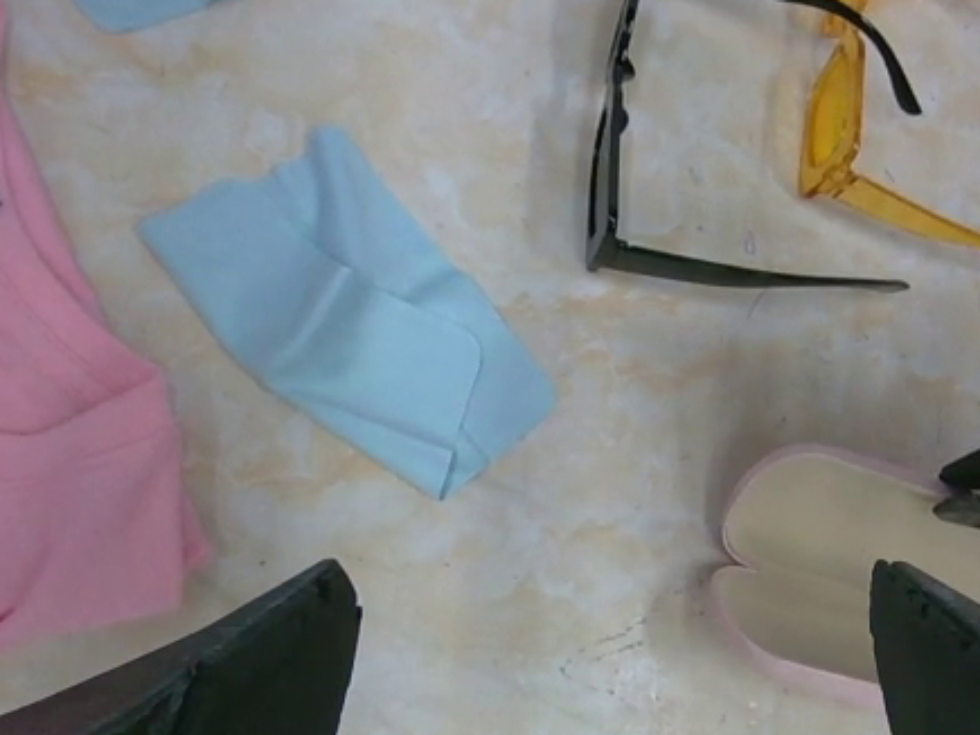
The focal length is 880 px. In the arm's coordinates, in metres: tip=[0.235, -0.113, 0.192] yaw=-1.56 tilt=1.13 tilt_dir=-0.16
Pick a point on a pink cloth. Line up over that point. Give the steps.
Pink cloth: pixel (34, 510)
Going straight down, the gripper lands at: (445, 633)
Error right in the image ≈ -0.126 m
Error up in the image ≈ 0.031 m
Image right, in the arm's axes = (cos(yaw), sin(yaw)) = (cos(-1.56), sin(-1.56)) = (0.011, -1.000)
Image up, in the arm's axes = (-sin(yaw), cos(yaw)) = (1.000, 0.011)
Move = error right × image right + error up × image up = -0.126 × (0.011, -1.000) + 0.031 × (1.000, 0.011) = (0.030, 0.126) m
New position = tip + move = (0.235, -0.113) + (0.030, 0.126) = (0.265, 0.013) m
Length of the move = √(0.030² + 0.126²) = 0.130 m
Lined up already (within 0.02 m)? 0.130 ≥ 0.02, so no
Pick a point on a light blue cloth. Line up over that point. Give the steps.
Light blue cloth: pixel (309, 269)
Going straight down, the gripper lands at: (445, 633)
Error right in the image ≈ -0.057 m
Error up in the image ≈ 0.126 m
Image right, in the arm's axes = (cos(yaw), sin(yaw)) = (cos(-1.56), sin(-1.56)) = (0.011, -1.000)
Image up, in the arm's axes = (-sin(yaw), cos(yaw)) = (1.000, 0.011)
Move = error right × image right + error up × image up = -0.057 × (0.011, -1.000) + 0.126 × (1.000, 0.011) = (0.125, 0.058) m
New position = tip + move = (0.235, -0.113) + (0.125, 0.058) = (0.360, -0.055) m
Length of the move = √(0.125² + 0.058²) = 0.138 m
Lined up already (within 0.02 m)? 0.138 ≥ 0.02, so no
